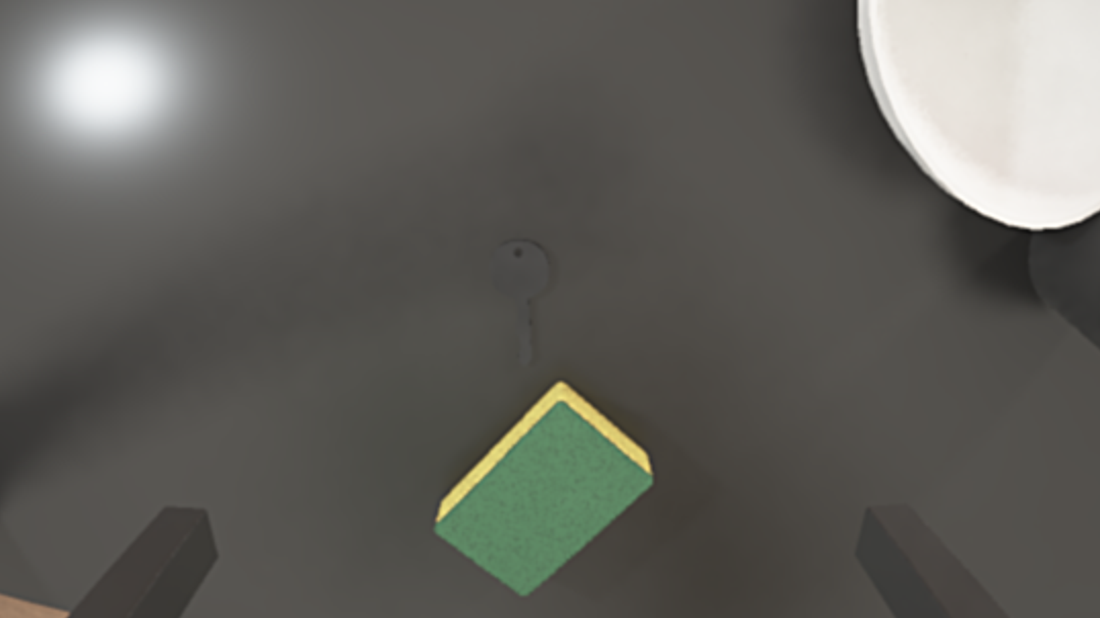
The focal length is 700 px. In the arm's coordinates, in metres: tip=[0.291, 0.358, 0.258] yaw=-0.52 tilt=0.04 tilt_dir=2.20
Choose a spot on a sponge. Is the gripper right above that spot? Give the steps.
Sponge: at (544, 492)
Going straight down, the gripper lands at: (552, 267)
Offset right in the picture: about -0.003 m
Offset up in the picture: about -0.098 m
Picture right, in the arm's axes = (cos(yaw), sin(yaw)) = (cos(-0.52), sin(-0.52)) = (0.868, -0.497)
Picture up, in the arm's axes = (-sin(yaw), cos(yaw)) = (0.497, 0.868)
Move = offset right * picture right + offset up * picture up = -0.003 * (0.868, -0.497) + (-0.098) * (0.497, 0.868) = (-0.051, -0.084) m
Target = tip + move = (0.291, 0.358) + (-0.051, -0.084) = (0.240, 0.274) m
Distance to move = sqrt((-0.051)^2 + (-0.084)^2) = 0.098 m
Lined up (within 0.02 m)? 0.098 >= 0.02, so no
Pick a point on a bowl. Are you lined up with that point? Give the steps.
Bowl: at (1011, 50)
Going straight down, the gripper lands at: (552, 267)
Offset right in the picture: about 0.224 m
Offset up in the picture: about 0.121 m
Picture right, in the arm's axes = (cos(yaw), sin(yaw)) = (cos(-0.52), sin(-0.52)) = (0.868, -0.497)
Picture up, in the arm's axes = (-sin(yaw), cos(yaw)) = (0.497, 0.868)
Move = offset right * picture right + offset up * picture up = 0.224 * (0.868, -0.497) + 0.121 * (0.497, 0.868) = (0.255, -0.006) m
Target = tip + move = (0.291, 0.358) + (0.255, -0.006) = (0.546, 0.352) m
Distance to move = sqrt(0.255^2 + (-0.006)^2) = 0.255 m
Lined up (within 0.02 m)? 0.255 >= 0.02, so no
